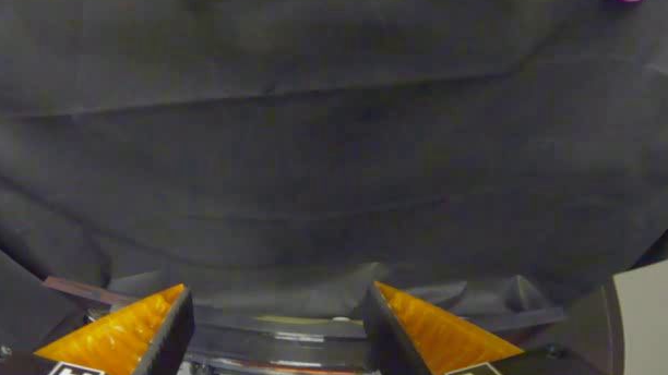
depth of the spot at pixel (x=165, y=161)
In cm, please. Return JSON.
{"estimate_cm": 53.9}
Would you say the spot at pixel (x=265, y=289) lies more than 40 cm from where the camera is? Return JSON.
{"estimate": true}
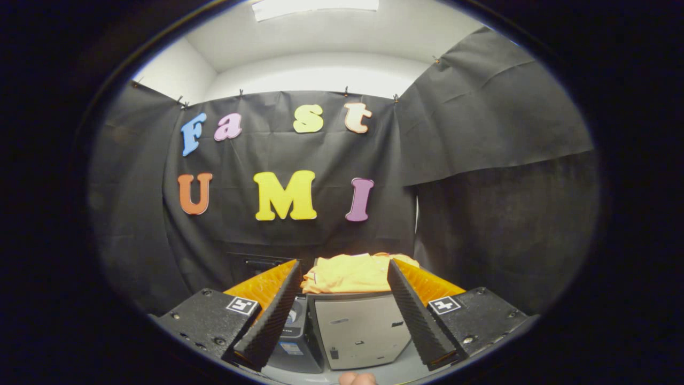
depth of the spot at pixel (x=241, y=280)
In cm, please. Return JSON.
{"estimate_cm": 57.4}
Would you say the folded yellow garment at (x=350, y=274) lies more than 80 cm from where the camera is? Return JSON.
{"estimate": false}
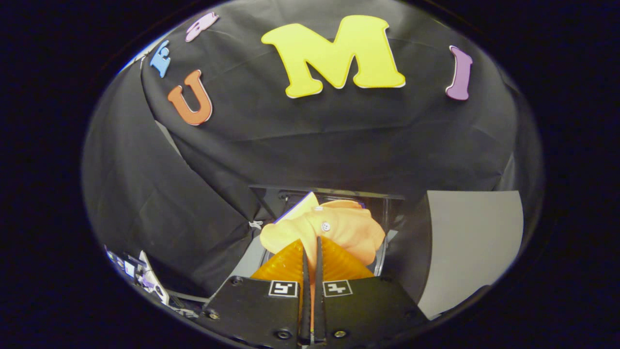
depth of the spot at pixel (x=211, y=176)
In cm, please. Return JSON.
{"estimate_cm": 93.6}
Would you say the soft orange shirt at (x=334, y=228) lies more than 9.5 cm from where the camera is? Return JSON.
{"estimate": true}
